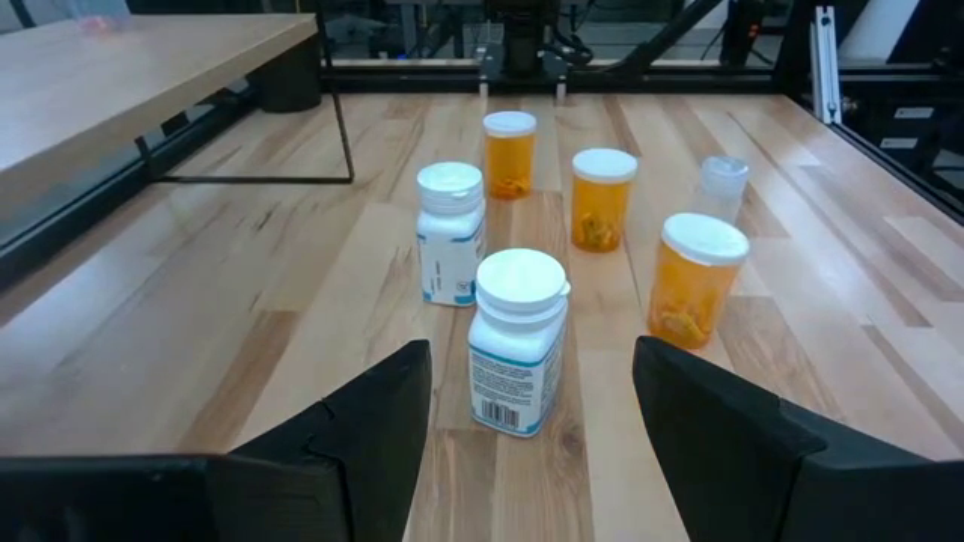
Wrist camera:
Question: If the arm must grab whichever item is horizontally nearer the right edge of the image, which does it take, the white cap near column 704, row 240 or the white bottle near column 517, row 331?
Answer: The white cap.

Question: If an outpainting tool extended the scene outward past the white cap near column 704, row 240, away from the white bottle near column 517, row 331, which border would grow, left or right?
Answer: Right.

